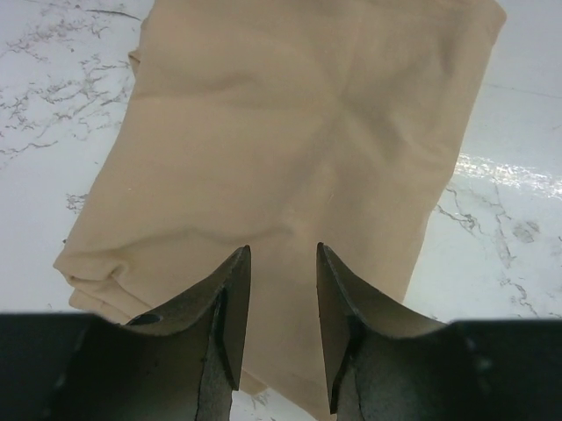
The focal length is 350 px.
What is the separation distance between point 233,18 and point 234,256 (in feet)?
0.561

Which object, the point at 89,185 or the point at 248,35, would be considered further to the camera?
the point at 89,185

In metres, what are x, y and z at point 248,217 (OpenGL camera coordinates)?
(-0.023, -0.003, -0.216)

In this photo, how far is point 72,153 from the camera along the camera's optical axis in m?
0.273

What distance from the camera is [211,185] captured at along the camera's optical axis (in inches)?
8.80

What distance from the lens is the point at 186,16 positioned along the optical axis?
232mm

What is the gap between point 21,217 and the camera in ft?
0.926

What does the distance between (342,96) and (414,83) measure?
4.2 centimetres

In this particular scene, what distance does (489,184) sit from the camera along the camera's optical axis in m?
0.200

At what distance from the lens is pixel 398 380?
0.050 m

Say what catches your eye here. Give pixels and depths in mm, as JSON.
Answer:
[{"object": "folded tan t-shirt", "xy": [299, 132], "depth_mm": 214}]

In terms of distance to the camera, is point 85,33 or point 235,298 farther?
point 85,33

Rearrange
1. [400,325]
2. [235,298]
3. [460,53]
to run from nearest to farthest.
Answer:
[400,325], [235,298], [460,53]

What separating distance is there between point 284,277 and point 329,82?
4.83 inches

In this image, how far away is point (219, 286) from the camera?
9.9cm

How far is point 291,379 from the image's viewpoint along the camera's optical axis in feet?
0.681

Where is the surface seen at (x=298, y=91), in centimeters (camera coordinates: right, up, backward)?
(0.7, 7.5, -21.4)

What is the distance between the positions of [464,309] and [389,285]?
0.159 feet
